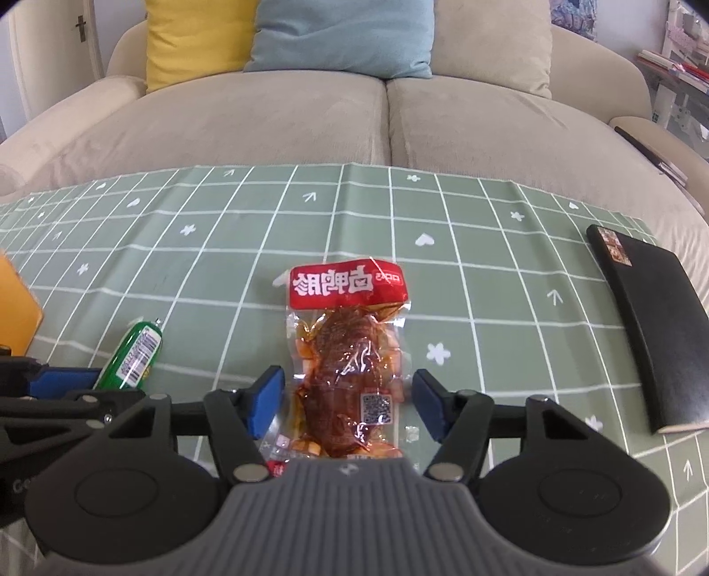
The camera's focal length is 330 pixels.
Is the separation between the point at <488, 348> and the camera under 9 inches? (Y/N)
Y
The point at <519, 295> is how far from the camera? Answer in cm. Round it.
Maybe 20 centimeters.
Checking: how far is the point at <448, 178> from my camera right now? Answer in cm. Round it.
About 30 centimeters from the camera.
